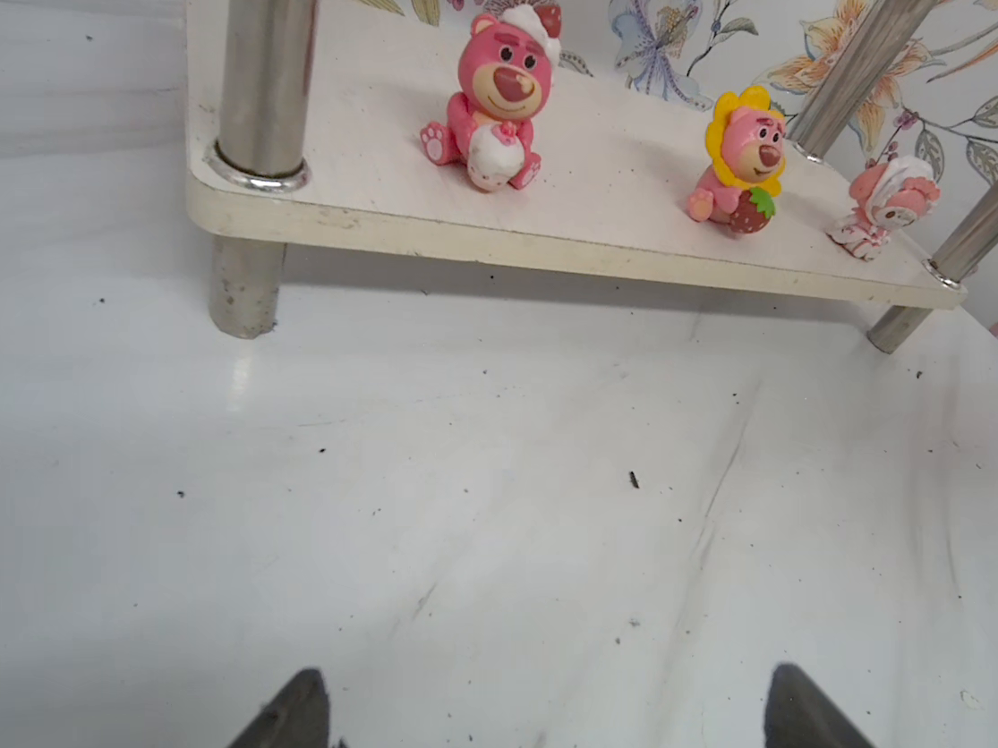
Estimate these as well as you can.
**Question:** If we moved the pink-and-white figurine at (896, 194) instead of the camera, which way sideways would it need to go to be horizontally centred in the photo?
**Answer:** left

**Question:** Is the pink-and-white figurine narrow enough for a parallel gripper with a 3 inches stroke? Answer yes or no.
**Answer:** yes

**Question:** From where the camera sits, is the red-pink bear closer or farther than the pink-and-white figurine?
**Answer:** closer

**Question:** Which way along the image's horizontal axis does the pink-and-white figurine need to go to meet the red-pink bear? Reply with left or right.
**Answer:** left

